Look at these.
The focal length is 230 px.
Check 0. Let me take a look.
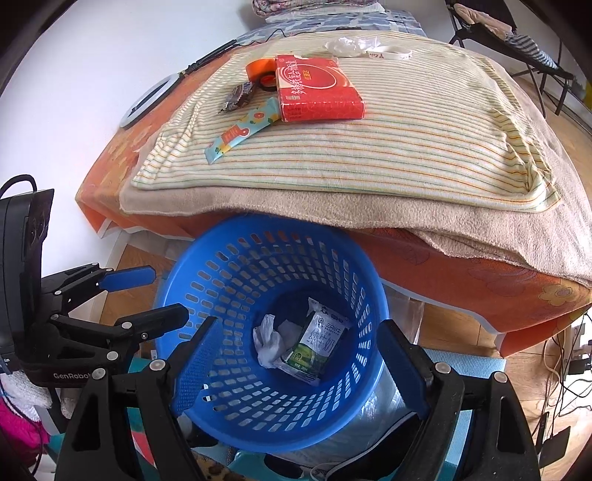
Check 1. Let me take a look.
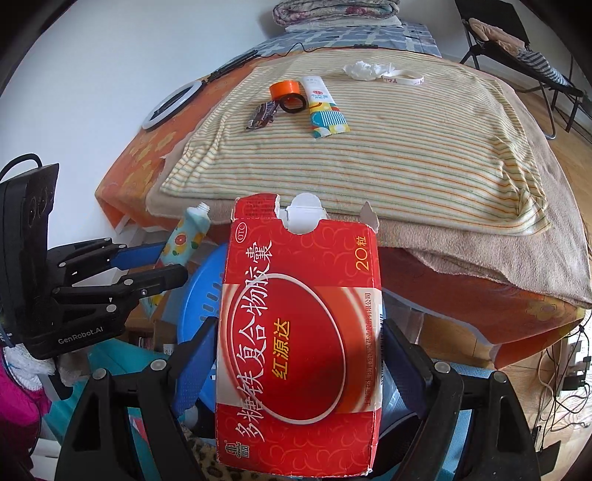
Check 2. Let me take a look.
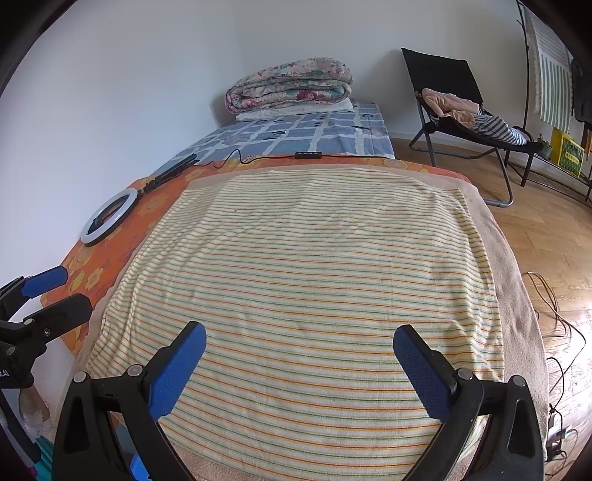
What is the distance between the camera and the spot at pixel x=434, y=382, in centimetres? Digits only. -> 6.3
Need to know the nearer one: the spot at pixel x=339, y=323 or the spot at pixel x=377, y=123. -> spot at pixel x=339, y=323
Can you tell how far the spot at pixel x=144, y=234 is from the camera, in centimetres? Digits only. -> 41.6
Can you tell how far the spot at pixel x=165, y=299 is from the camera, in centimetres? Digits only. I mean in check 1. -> 60.9
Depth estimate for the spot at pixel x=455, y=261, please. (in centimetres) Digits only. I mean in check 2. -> 24.8
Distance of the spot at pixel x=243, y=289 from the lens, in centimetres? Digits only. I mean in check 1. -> 10.4
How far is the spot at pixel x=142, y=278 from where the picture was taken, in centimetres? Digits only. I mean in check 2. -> 29.9
